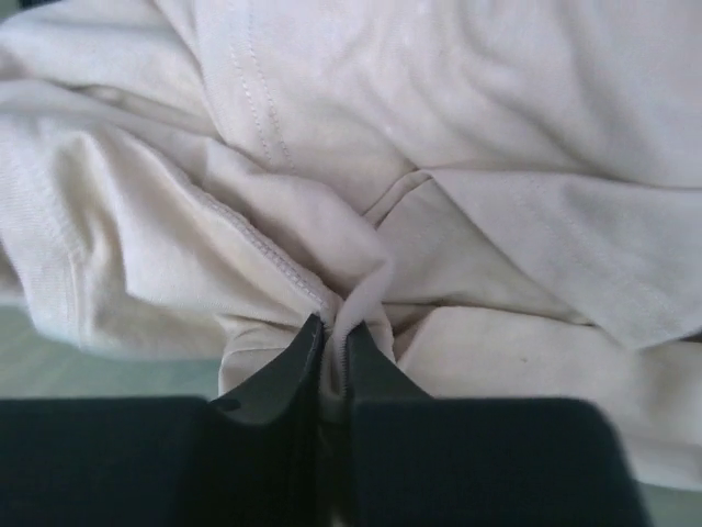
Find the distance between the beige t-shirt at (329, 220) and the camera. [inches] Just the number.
5.6
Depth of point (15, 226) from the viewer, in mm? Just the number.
141
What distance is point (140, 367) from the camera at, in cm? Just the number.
21.9
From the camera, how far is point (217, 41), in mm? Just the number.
142
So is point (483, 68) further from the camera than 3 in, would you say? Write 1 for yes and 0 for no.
1
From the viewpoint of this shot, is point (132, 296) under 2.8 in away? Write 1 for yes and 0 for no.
0
